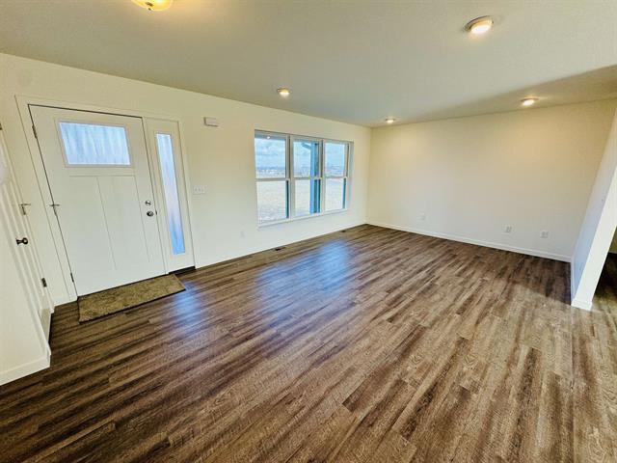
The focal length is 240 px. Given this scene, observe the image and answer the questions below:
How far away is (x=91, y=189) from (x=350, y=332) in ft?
10.5

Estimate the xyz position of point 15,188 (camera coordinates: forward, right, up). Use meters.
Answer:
(2.29, -2.75, 0.40)

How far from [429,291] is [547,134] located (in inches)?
133

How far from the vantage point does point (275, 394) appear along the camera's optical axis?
168 cm

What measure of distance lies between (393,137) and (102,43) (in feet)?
17.5

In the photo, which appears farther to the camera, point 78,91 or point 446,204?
point 446,204

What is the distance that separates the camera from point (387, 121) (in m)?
5.05

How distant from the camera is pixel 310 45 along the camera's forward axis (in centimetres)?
199

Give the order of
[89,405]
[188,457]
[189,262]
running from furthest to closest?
[189,262]
[89,405]
[188,457]

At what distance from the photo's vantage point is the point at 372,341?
2186 millimetres

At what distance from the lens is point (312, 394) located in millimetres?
1674

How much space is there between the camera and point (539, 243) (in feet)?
13.9

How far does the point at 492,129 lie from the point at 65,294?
674 cm

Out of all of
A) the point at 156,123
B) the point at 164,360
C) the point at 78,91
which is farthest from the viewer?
the point at 156,123

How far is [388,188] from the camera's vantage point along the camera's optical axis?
6102 millimetres

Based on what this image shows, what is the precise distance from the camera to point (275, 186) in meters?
4.57

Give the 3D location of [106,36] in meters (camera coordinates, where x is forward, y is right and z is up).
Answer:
(1.87, -1.55, 1.49)

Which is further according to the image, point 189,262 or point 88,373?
point 189,262

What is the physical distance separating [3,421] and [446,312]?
140 inches

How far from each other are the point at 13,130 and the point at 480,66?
444 cm

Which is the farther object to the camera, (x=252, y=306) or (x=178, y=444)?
(x=252, y=306)

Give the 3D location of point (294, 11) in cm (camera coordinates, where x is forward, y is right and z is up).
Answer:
(155, -9, 140)

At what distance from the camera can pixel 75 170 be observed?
8.56 ft
